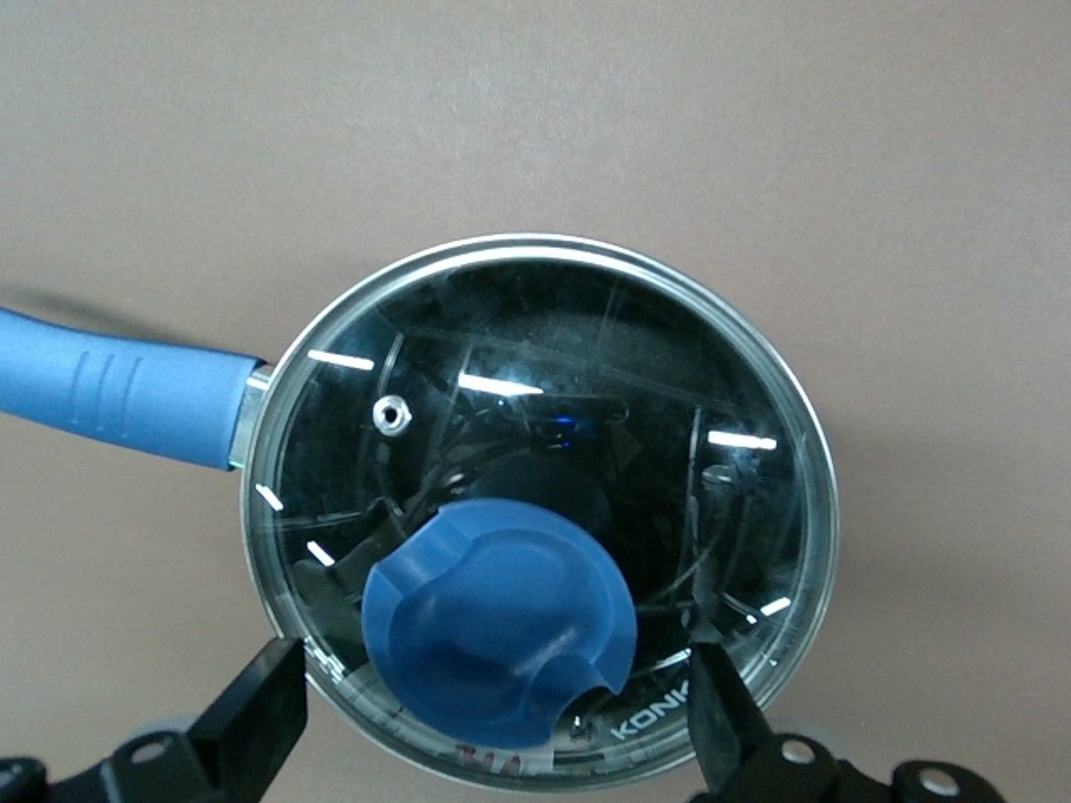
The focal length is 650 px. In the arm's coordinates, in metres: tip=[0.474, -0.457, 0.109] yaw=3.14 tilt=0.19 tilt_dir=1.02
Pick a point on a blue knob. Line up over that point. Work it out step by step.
Blue knob: at (502, 618)
Where the gripper would land: (500, 653)
Gap right in the image: about 0.004 m
Gap up in the image: about 0.020 m
Image right, in the arm's axes = (cos(yaw), sin(yaw)) = (cos(3.14), sin(3.14)) = (-1.000, 0.002)
Image up, in the arm's axes = (-sin(yaw), cos(yaw)) = (-0.002, -1.000)
Move = gap right * image right + gap up * image up = 0.004 * (-1.000, 0.002) + 0.020 * (-0.002, -1.000) = (-0.004, -0.020) m
Target = tip + move = (0.474, -0.457) + (-0.004, -0.020) = (0.470, -0.477) m
Length of the move = sqrt((-0.004)^2 + (-0.020)^2) = 0.02040 m
Lined up to begin with (within 0.02 m)? 0.02040 >= 0.02, so no
